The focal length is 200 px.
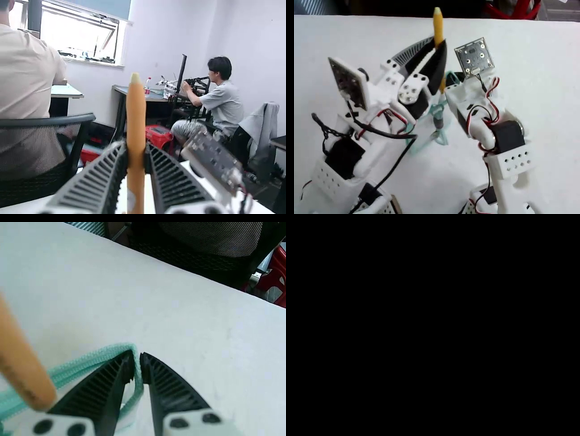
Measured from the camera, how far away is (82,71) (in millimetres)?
2224

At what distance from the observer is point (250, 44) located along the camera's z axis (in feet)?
8.253

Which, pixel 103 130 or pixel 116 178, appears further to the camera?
pixel 103 130

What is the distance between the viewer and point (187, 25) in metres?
2.762

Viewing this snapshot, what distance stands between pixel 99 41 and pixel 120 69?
0.383 m

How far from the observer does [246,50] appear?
100.72 inches

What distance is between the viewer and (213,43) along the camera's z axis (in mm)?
2915

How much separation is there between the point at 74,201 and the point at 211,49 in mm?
3161

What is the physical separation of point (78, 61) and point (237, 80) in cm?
200.3

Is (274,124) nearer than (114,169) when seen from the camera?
No

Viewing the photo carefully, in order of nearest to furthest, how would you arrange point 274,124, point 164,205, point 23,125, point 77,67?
1. point 164,205
2. point 23,125
3. point 274,124
4. point 77,67

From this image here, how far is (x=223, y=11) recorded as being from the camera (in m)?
2.775

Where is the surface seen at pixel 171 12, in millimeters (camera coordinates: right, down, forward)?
(365, -1233, 2601)

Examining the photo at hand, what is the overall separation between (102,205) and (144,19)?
8.557 ft

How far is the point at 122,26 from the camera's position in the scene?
2365 millimetres

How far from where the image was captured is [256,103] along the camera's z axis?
8.096ft

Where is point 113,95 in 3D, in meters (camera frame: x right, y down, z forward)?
(-0.369, -0.158, 2.467)

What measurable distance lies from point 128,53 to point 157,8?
0.671 meters

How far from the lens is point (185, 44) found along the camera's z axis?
2817 millimetres

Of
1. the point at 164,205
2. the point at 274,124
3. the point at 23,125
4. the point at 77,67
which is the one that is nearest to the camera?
the point at 164,205

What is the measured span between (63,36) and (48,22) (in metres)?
0.182

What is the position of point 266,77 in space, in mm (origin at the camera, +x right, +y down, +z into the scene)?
(1440, -353, 2360)

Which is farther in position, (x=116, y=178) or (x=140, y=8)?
(x=140, y=8)
